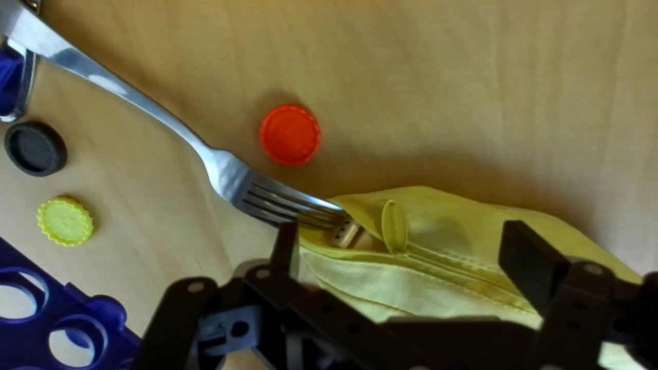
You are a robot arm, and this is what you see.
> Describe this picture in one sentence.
A black gripper is over a yellow zippered pouch on a light wooden surface, with a metal fork, red, yellow and black round caps or discs, and a blue plastic object with round holes nearby.
> From the camera, how far is the silvery fork at <154, 111>?
In camera coordinates, the silvery fork at <154, 111> has a depth of 20.0cm.
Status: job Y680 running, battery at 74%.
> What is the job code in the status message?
Y680
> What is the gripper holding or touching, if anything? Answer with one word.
Pouch
> Please give distance of the yellow pencil case at <441, 226> from the silvery fork at <154, 111>.
distance from the yellow pencil case at <441, 226> to the silvery fork at <154, 111> is roughly 16.0cm
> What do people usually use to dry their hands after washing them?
A towel
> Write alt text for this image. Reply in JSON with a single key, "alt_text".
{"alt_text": "Robot gripper above a yellow zippered pouch, beside a fork and small colored discs on a wooden surface"}
> For the yellow disc at <65, 221> and the yellow pencil case at <441, 226>, whose distance to the camera is larger?
Between the yellow disc at <65, 221> and the yellow pencil case at <441, 226>, the one lying at greater depth is the yellow disc.
